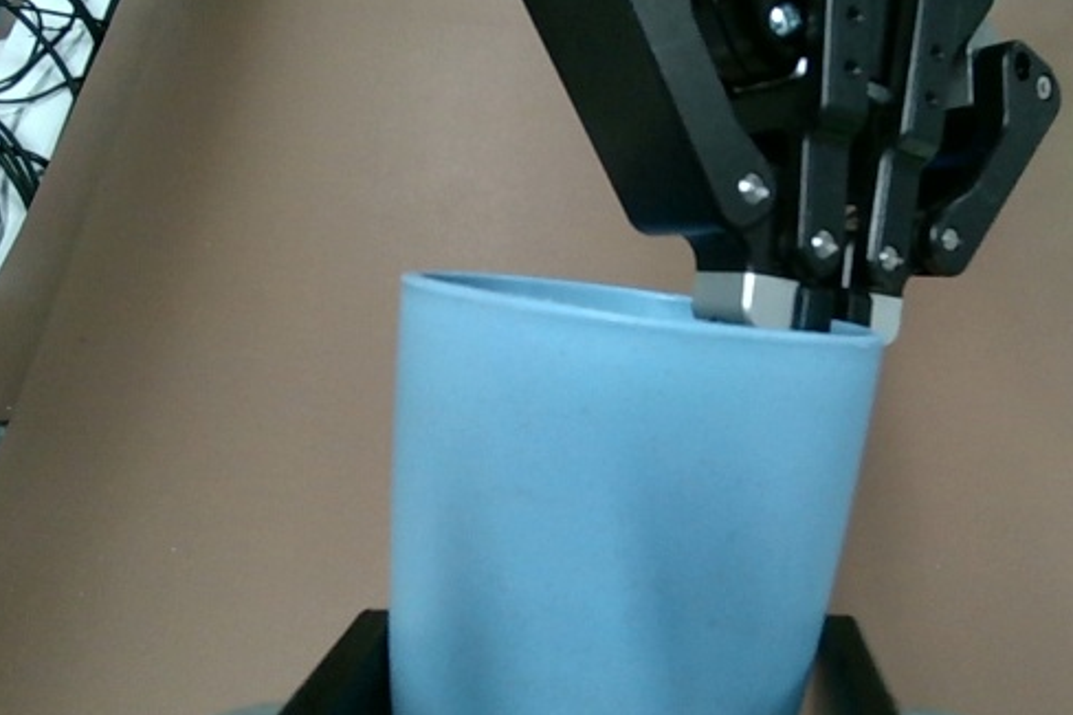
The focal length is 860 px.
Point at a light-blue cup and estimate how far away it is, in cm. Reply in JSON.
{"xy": [627, 469], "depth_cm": 10.3}
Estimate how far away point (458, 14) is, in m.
0.767
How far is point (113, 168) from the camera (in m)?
0.649
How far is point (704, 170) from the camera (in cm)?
14.1
